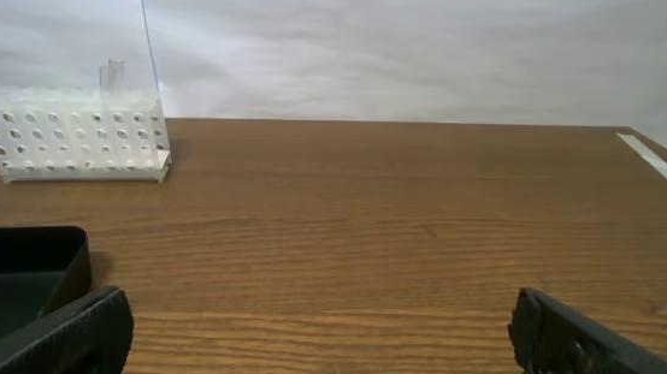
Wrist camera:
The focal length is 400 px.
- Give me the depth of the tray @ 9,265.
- about 31.9 centimetres
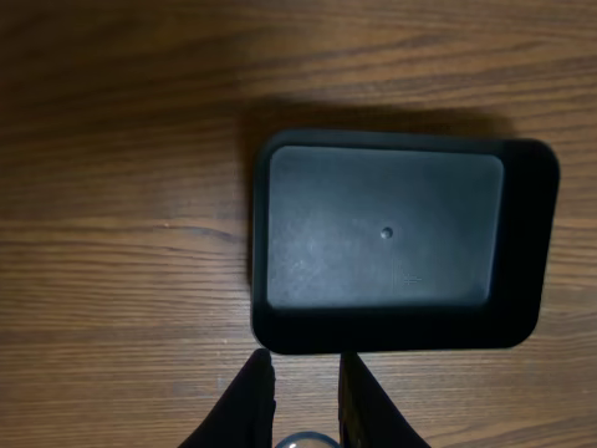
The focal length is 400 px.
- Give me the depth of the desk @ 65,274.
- about 25.8 centimetres
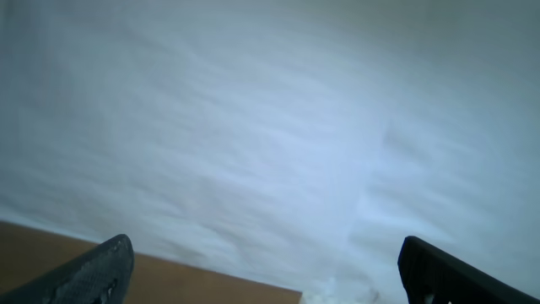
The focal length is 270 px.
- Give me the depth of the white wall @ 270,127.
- about 62.6 centimetres
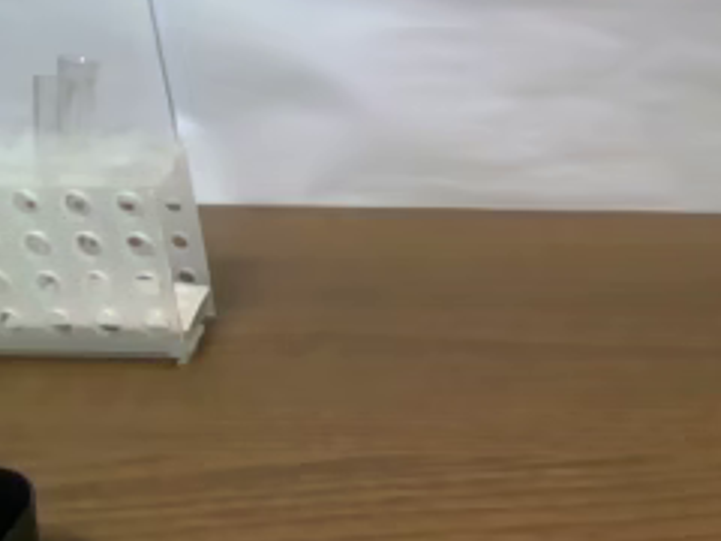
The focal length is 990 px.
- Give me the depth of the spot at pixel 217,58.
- about 62.5 centimetres
